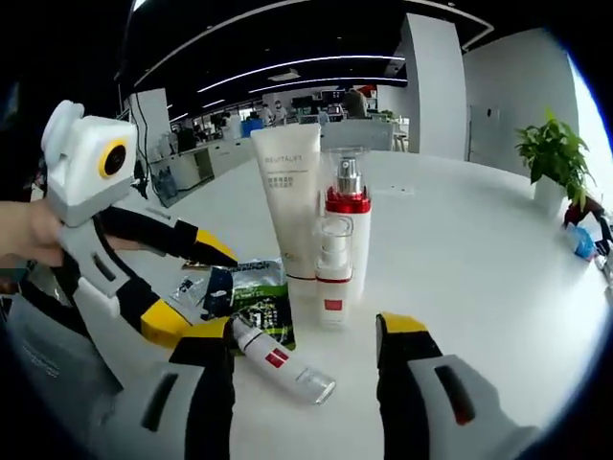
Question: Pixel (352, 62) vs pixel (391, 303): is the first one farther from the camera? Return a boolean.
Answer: True

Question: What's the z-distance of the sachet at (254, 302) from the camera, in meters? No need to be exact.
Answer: It's about 0.2 meters away.

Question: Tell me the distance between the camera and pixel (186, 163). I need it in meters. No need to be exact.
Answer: I'd say 3.0 meters.

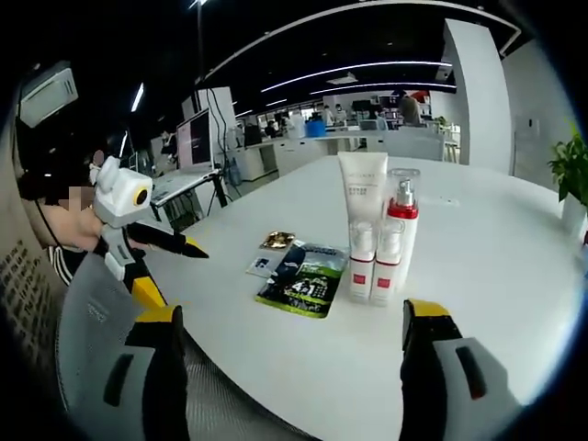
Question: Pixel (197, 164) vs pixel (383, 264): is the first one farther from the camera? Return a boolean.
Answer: True

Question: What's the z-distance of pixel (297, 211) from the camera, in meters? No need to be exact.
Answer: It's about 0.5 meters away.

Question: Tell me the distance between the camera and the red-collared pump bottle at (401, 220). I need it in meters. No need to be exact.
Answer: I'd say 0.2 meters.

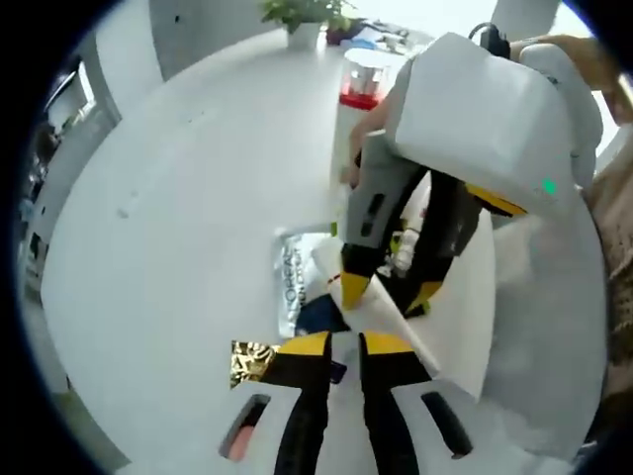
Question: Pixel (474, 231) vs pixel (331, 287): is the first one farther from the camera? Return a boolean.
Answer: False

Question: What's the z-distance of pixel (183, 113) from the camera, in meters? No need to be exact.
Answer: It's about 0.3 meters away.

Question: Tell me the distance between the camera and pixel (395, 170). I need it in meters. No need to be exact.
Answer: I'd say 0.1 meters.

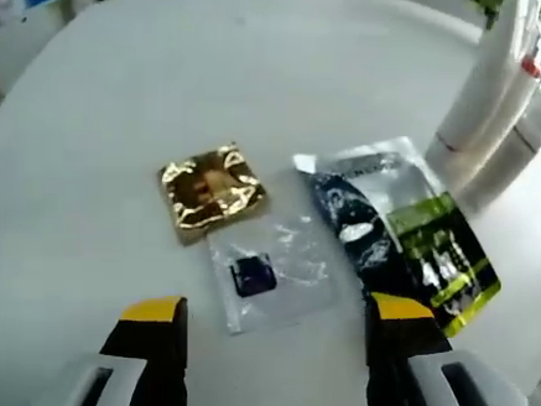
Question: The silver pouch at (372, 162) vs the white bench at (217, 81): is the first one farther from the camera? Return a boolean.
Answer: False

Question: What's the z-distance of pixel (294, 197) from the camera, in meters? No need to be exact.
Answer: It's about 0.2 meters away.

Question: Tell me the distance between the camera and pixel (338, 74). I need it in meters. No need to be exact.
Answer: I'd say 0.3 meters.

